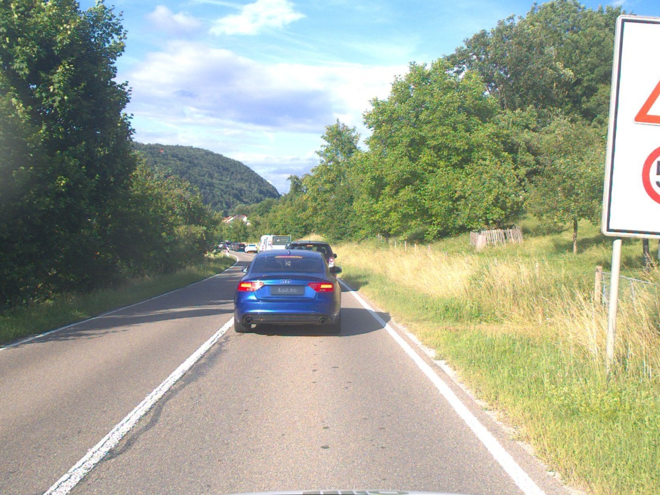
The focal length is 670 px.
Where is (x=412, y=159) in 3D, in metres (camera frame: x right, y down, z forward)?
(5.53, -5.58, 44.58)

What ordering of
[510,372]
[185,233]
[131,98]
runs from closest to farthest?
[510,372]
[131,98]
[185,233]

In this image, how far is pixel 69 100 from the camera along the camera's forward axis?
49.3 feet

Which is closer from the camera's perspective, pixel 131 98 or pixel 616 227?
pixel 616 227

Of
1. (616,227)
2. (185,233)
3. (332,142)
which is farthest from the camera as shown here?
(332,142)

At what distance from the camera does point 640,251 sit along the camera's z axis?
693 centimetres

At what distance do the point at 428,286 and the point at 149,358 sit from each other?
36.9 ft

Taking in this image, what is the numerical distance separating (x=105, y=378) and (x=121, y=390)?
0.52m

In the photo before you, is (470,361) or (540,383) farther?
(470,361)

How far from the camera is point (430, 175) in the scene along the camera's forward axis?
141 feet

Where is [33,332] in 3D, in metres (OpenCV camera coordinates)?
(-4.88, 1.34, 10.91)

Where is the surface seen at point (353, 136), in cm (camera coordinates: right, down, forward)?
(276, -1235, 7771)

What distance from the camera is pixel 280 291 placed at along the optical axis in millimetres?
10642

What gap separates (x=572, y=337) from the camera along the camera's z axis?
9047mm

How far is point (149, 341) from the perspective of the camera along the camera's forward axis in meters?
10.1

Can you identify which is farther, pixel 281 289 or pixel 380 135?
pixel 380 135

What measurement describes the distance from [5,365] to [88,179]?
929 cm

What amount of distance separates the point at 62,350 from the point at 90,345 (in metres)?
0.51

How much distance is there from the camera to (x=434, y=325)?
12.3 metres

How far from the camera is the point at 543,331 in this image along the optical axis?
10016 mm

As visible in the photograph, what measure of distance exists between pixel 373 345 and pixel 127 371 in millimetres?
3869

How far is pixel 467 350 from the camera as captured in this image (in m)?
9.03

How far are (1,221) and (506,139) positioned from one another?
147ft
